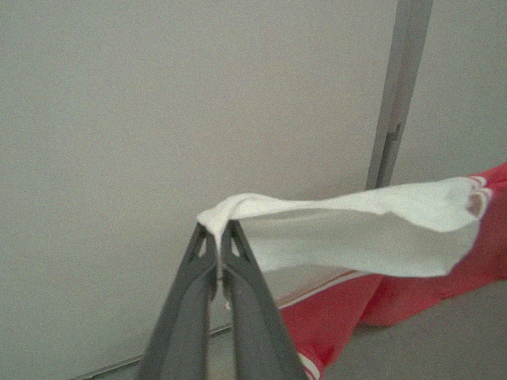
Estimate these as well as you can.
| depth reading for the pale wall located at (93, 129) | 0.27 meters |
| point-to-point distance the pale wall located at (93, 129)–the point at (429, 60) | 0.41 meters |
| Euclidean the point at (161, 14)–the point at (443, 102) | 0.40 meters |
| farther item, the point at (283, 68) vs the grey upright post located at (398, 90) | The grey upright post located at (398, 90) |
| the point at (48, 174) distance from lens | 0.27 meters |
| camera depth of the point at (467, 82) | 0.42 meters |
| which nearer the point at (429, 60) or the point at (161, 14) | The point at (161, 14) |
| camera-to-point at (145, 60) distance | 0.26 meters |
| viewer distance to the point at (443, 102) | 0.41 meters |
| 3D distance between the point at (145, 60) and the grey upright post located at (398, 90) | 0.31 meters |
